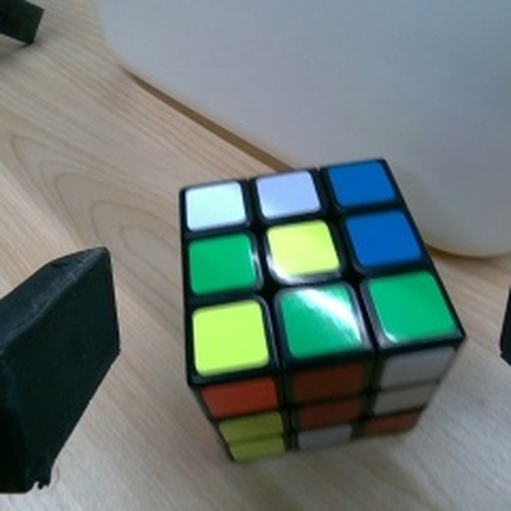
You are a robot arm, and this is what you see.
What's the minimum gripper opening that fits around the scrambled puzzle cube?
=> ~0.05 meters
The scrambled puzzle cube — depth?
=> ~0.09 meters
